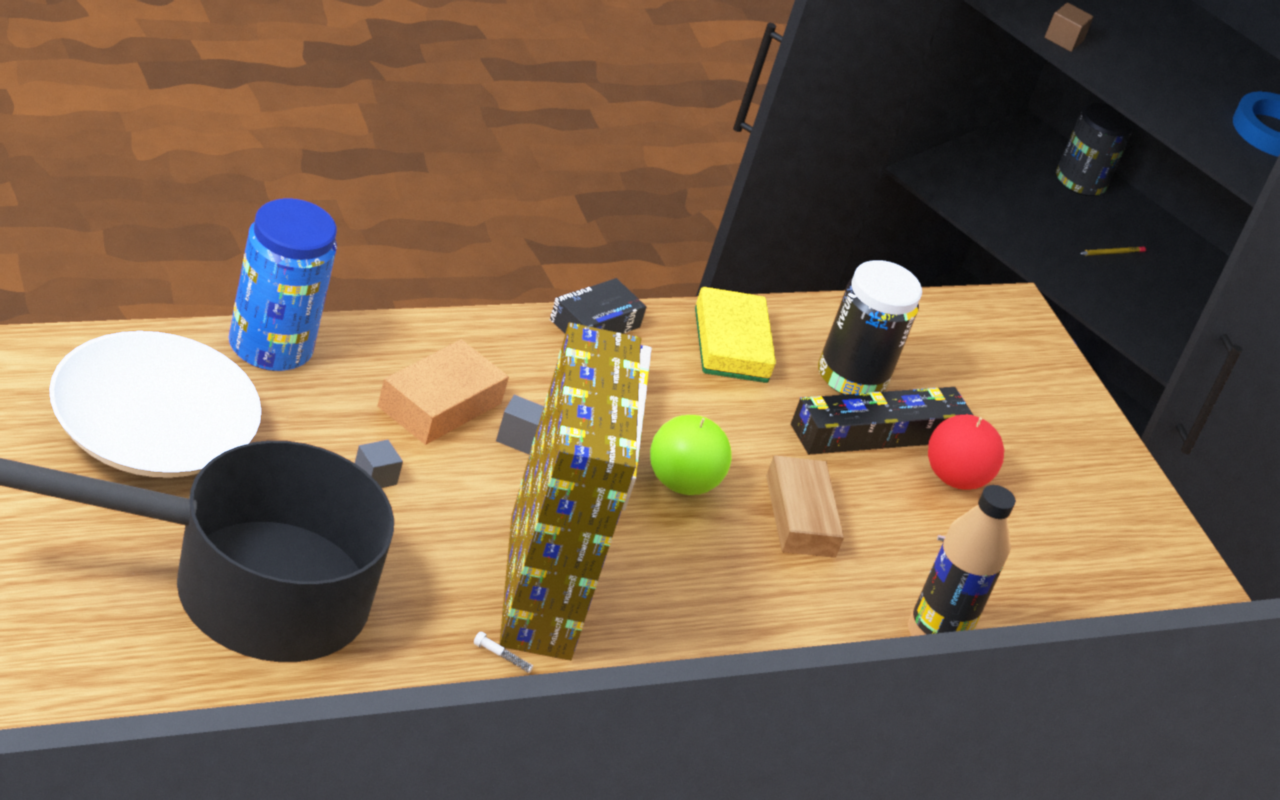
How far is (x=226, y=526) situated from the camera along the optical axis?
2.331 m

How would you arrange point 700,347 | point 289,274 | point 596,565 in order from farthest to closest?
point 700,347 → point 289,274 → point 596,565

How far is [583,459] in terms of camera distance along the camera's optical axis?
217.1 centimetres

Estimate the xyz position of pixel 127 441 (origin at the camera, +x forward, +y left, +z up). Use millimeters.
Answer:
(2381, 450, -36)

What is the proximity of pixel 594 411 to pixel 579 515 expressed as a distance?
86 mm

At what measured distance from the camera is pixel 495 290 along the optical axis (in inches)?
146.90

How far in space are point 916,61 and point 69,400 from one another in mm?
1500

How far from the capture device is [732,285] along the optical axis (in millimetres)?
3406

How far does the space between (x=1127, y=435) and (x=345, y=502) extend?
0.869m

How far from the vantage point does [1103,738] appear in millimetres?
2154

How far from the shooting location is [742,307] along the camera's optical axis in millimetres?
2712

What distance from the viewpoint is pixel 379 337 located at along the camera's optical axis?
2581 millimetres

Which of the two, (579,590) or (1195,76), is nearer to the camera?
(579,590)

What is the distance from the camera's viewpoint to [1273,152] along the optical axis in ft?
11.006

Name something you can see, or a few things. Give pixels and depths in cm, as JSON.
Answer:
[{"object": "box", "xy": [442, 391], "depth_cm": 248.9}, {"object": "bowl", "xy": [153, 402], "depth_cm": 242.8}]

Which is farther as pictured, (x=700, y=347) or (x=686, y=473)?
(x=700, y=347)

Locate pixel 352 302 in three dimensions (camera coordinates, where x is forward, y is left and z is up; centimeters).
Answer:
(363.5, 38.6, 13.1)

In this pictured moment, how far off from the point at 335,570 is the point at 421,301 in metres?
1.377
